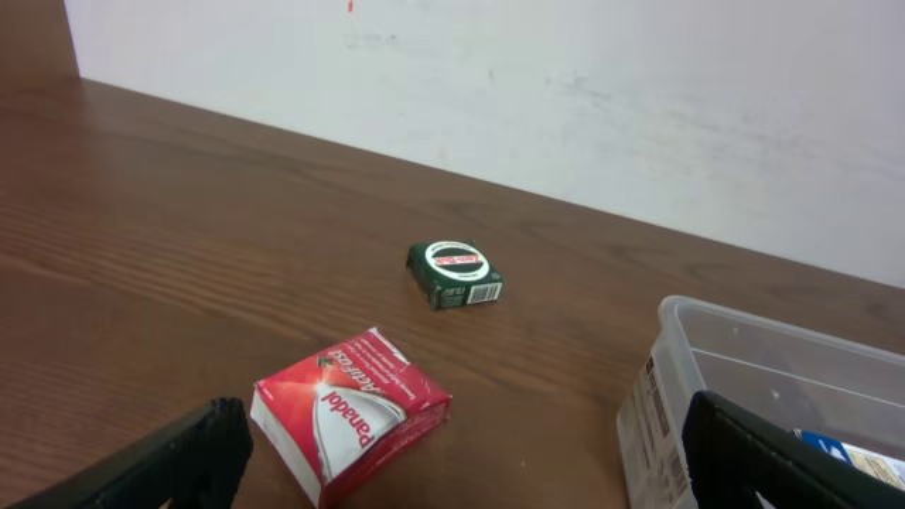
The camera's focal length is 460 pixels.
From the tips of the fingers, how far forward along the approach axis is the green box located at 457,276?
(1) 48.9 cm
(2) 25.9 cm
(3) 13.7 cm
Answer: 2
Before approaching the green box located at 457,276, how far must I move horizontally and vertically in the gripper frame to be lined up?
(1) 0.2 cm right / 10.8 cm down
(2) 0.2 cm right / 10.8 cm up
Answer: 1
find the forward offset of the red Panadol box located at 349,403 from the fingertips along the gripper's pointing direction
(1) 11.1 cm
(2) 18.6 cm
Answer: 1
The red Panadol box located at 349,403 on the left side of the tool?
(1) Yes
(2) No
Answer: 1
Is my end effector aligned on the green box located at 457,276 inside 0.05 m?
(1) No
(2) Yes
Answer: 1
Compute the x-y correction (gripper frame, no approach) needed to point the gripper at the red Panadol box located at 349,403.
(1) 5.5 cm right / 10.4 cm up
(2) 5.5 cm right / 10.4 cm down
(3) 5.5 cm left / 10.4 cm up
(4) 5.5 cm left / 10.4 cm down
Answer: 4
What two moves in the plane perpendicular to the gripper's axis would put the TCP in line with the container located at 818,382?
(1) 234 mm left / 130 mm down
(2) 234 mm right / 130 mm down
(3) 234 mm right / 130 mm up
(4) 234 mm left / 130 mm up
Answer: 2
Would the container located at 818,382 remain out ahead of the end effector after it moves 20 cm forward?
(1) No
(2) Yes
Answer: 1
